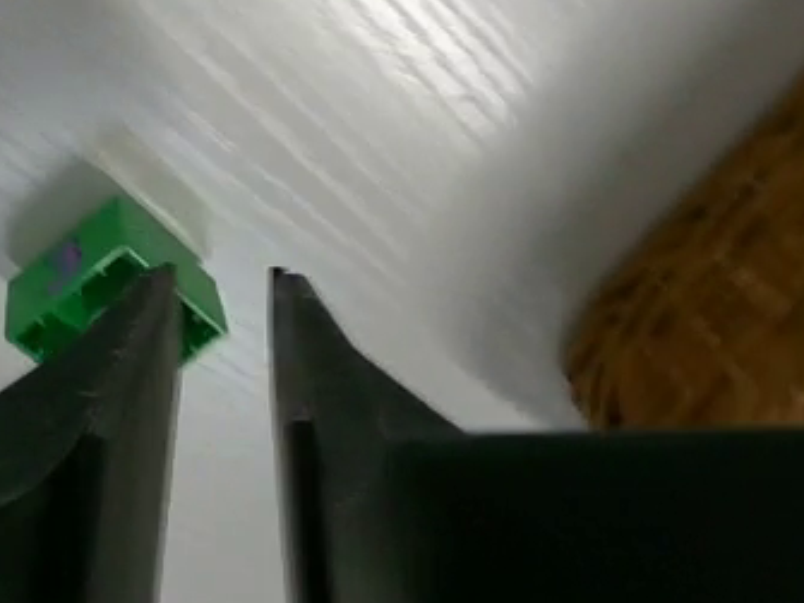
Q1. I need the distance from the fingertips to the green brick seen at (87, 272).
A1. around 41 mm

